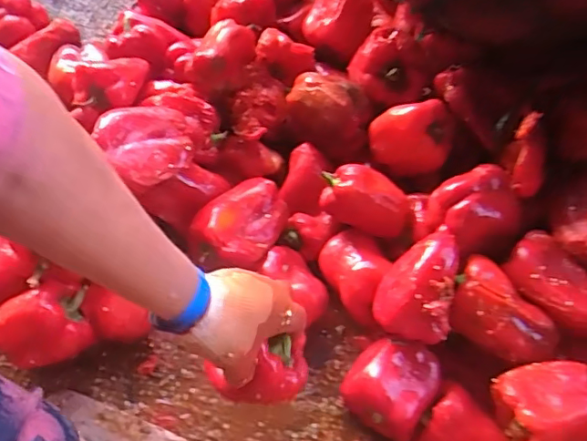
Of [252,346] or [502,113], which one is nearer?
[252,346]

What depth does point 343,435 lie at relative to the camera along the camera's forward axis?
0.623m

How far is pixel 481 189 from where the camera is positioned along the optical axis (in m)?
0.618

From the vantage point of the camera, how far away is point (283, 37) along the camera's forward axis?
0.750 m

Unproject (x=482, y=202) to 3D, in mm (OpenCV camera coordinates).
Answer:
(212, -20, 617)

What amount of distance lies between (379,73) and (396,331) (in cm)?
33.2

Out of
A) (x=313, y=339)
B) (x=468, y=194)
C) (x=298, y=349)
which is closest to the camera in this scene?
(x=298, y=349)

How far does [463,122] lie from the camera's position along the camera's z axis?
682 millimetres

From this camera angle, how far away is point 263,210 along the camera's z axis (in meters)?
0.673

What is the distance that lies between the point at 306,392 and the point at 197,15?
0.563m

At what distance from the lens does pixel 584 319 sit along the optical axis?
59.3 centimetres

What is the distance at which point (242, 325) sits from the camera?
466mm

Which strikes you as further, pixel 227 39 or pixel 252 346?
pixel 227 39

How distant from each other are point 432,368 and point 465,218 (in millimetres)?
169

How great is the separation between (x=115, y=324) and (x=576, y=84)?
61.0cm

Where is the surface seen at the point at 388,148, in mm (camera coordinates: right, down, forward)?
(120, -91, 694)

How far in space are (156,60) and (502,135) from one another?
47.9cm

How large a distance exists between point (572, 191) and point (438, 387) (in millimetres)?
279

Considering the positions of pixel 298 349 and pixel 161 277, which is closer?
pixel 161 277

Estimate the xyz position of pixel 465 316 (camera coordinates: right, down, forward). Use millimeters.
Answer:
(185, 104, 594)

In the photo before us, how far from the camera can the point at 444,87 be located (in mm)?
679

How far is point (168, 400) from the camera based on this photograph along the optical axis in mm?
625

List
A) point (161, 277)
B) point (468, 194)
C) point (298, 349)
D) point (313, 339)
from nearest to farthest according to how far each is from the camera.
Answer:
point (161, 277)
point (298, 349)
point (468, 194)
point (313, 339)
